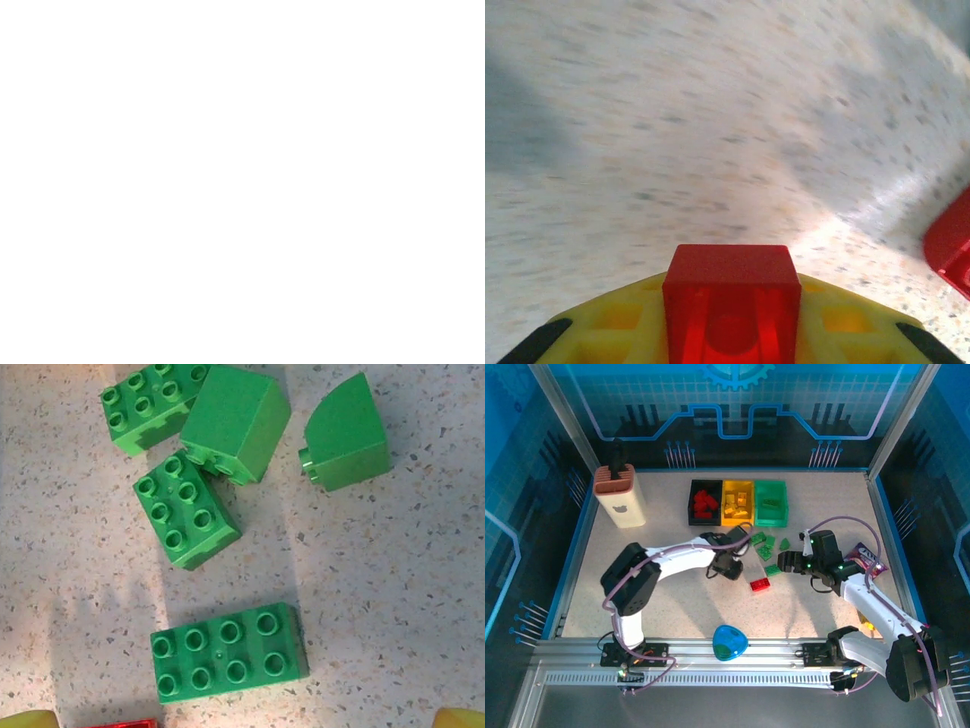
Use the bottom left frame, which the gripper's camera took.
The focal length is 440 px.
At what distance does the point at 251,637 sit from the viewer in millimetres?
180

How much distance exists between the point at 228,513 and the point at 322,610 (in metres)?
0.065

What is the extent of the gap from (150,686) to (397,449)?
0.159 metres

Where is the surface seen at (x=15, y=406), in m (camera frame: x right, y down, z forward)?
(-0.148, -0.091, 0.289)

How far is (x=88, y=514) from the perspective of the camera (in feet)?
0.814

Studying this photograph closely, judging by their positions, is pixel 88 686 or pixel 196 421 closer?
pixel 196 421

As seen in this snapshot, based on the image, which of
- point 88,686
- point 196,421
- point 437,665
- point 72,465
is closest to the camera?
point 437,665

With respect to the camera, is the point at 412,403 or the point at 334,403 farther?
the point at 412,403

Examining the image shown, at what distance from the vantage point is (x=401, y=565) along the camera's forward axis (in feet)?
0.606

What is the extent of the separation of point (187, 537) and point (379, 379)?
0.373ft

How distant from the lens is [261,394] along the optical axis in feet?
0.623

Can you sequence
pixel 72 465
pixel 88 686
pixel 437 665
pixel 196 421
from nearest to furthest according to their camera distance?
pixel 437 665 → pixel 196 421 → pixel 88 686 → pixel 72 465

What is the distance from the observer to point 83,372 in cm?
27.4

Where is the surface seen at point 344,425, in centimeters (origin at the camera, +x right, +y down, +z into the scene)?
(3.9, -4.6, 17.4)

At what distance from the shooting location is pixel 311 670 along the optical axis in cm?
18.8

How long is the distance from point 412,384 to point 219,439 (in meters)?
0.090

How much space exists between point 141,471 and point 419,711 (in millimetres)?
178

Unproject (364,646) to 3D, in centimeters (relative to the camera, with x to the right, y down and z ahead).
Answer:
(5.1, 4.2, 18.3)

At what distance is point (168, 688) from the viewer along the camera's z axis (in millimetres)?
186

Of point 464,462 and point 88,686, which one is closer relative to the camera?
point 464,462

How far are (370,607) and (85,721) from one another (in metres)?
0.152

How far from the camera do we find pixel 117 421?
9.05 inches

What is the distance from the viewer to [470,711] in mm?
85
